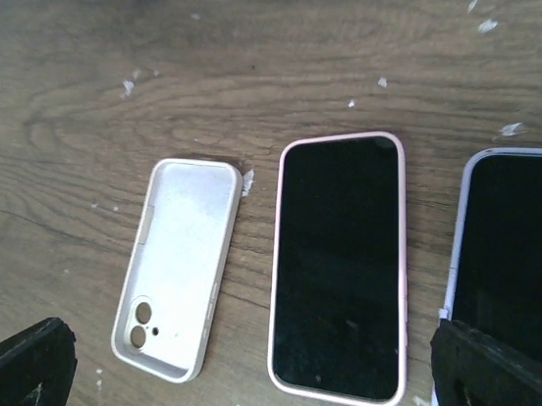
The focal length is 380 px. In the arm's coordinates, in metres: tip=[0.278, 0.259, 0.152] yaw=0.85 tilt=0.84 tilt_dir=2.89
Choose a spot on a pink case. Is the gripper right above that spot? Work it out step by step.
Pink case: at (293, 389)
Spot straight below the gripper: (360, 330)
Error right in the picture ≈ -0.040 m
Error up in the picture ≈ -0.032 m
Picture right, in the arm's axes = (cos(yaw), sin(yaw)) = (cos(0.85), sin(0.85)) = (0.660, 0.751)
Picture up, in the arm's axes = (-sin(yaw), cos(yaw)) = (-0.751, 0.660)
Move = error right × picture right + error up × picture up = -0.040 × (0.660, 0.751) + (-0.032) × (-0.751, 0.660) = (-0.002, -0.051) m
New position = tip + move = (0.278, 0.259) + (-0.002, -0.051) = (0.276, 0.208) m
Length of the move = √((-0.002)² + (-0.051)²) = 0.051 m
Lined up (within 0.02 m)? 0.051 ≥ 0.02, so no
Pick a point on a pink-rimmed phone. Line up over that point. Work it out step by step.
Pink-rimmed phone: at (339, 301)
Spot straight below the gripper: (360, 330)
Error right in the picture ≈ -0.011 m
Error up in the picture ≈ 0.016 m
Picture right, in the arm's axes = (cos(yaw), sin(yaw)) = (cos(0.85), sin(0.85)) = (0.660, 0.751)
Picture up, in the arm's axes = (-sin(yaw), cos(yaw)) = (-0.751, 0.660)
Move = error right × picture right + error up × picture up = -0.011 × (0.660, 0.751) + 0.016 × (-0.751, 0.660) = (-0.019, 0.002) m
New position = tip + move = (0.278, 0.259) + (-0.019, 0.002) = (0.259, 0.261) m
Length of the move = √((-0.019)² + 0.002²) = 0.019 m
Lined up already (within 0.02 m)? 0.019 < 0.02, so yes
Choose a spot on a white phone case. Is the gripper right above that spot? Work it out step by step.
White phone case: at (166, 308)
Spot straight below the gripper: (360, 330)
Error right in the picture ≈ -0.137 m
Error up in the picture ≈ 0.012 m
Picture right, in the arm's axes = (cos(yaw), sin(yaw)) = (cos(0.85), sin(0.85)) = (0.660, 0.751)
Picture up, in the arm's axes = (-sin(yaw), cos(yaw)) = (-0.751, 0.660)
Move = error right × picture right + error up × picture up = -0.137 × (0.660, 0.751) + 0.012 × (-0.751, 0.660) = (-0.099, -0.095) m
New position = tip + move = (0.278, 0.259) + (-0.099, -0.095) = (0.179, 0.164) m
Length of the move = √((-0.099)² + (-0.095)²) = 0.137 m
Lined up (within 0.02 m)? 0.137 ≥ 0.02, so no
